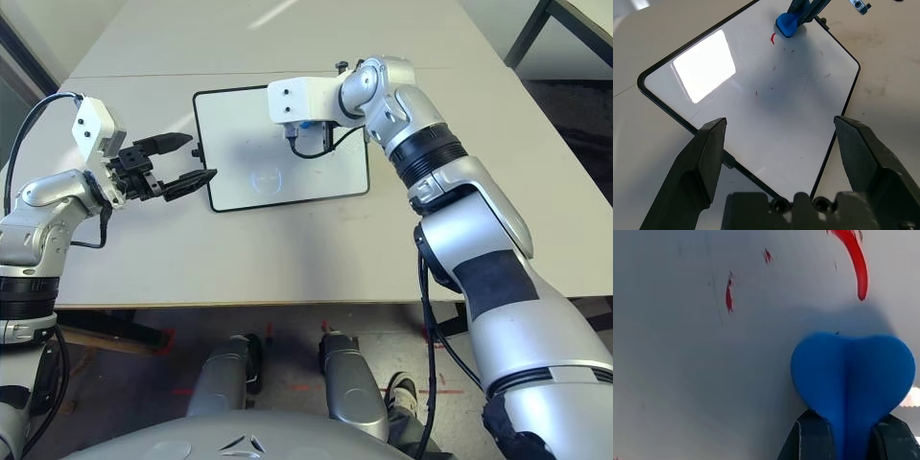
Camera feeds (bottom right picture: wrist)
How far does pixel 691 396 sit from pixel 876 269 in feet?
0.202

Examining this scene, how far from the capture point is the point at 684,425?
0.125 m

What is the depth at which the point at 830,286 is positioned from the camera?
116 mm

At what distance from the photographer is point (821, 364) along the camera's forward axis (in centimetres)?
10.9

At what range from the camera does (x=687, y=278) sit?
0.116 metres

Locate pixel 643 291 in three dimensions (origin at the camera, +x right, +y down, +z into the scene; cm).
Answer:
(-3.1, -1.4, 11.8)

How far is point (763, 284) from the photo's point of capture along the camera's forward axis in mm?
116

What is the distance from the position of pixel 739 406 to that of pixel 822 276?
0.043m

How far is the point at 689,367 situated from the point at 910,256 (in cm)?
6.6

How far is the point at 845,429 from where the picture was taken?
10.6 centimetres

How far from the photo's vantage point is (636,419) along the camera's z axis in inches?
4.94

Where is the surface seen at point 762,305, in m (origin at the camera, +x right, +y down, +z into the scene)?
(-0.001, -0.010, 0.117)

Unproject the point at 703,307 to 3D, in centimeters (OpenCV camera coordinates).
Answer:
(-1.6, -1.0, 11.8)

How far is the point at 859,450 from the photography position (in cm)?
10.5

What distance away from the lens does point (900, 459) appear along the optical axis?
0.295ft

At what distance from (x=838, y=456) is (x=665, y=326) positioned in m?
0.057

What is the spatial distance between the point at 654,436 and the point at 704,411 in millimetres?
17
